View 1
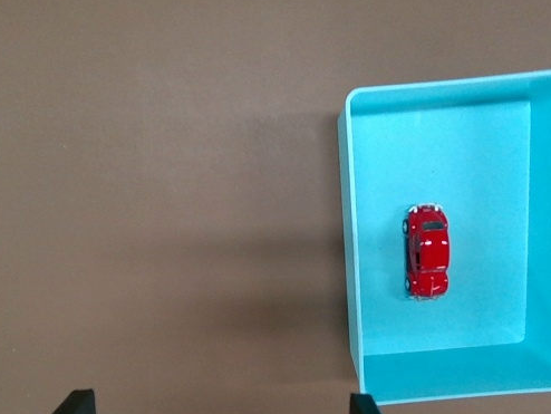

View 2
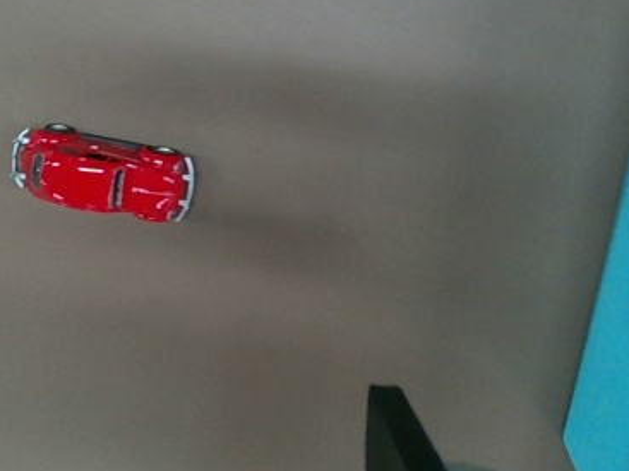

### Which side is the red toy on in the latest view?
Left.

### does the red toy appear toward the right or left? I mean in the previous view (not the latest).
Right.

